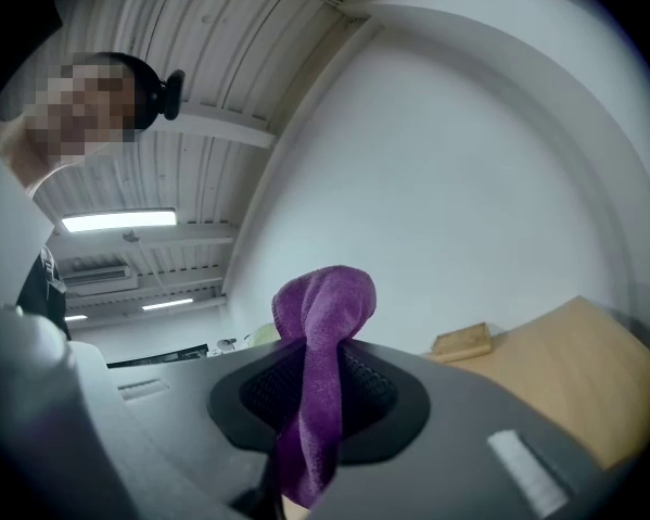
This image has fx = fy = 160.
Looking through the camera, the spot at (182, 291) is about 3.31 m away.
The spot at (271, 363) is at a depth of 0.07 m.
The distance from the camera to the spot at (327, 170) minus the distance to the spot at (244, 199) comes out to -1.01 m.
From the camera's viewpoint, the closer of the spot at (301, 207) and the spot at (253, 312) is the spot at (301, 207).
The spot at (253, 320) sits 2.32 m from the camera.
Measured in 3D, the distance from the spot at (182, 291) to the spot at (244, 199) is 3.22 m.
